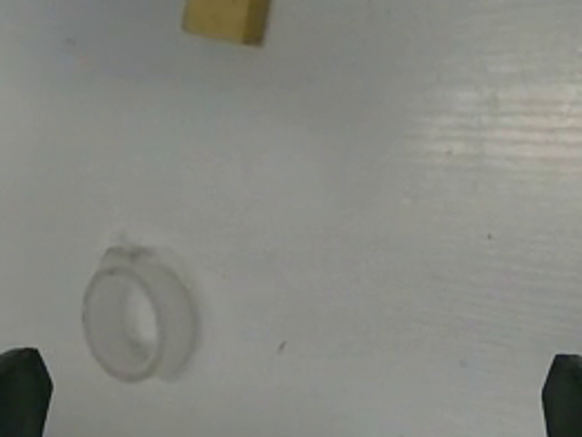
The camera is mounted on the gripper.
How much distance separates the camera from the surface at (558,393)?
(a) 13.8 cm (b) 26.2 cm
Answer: a
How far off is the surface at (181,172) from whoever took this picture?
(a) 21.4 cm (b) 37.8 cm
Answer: b
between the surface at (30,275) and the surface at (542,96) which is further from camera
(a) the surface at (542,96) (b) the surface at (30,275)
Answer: b
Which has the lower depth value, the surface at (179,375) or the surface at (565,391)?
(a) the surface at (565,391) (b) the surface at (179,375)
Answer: a
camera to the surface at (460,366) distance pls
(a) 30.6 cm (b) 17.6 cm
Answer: a
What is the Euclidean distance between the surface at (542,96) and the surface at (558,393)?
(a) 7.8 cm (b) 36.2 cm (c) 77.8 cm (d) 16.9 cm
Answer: d
